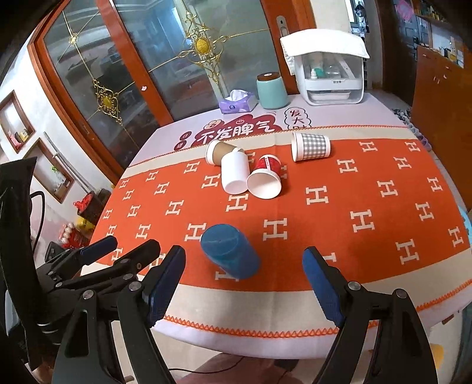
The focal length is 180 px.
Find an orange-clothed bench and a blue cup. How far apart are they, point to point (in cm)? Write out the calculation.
Orange-clothed bench: pixel (369, 236), depth ≈ 27.4 cm
Blue cup: pixel (229, 250), depth ≈ 23.1 cm
Gap in the image plane ≈ 25.3 cm
Depth gap = 27.4 - 23.1 = 4.3 cm
Total distance = √(gap in the image plane² + depth gap²) = √(25.3² + 4.3²) = 25.7 cm
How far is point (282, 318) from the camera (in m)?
0.24
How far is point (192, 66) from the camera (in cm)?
65.0
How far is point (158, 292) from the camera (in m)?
0.08
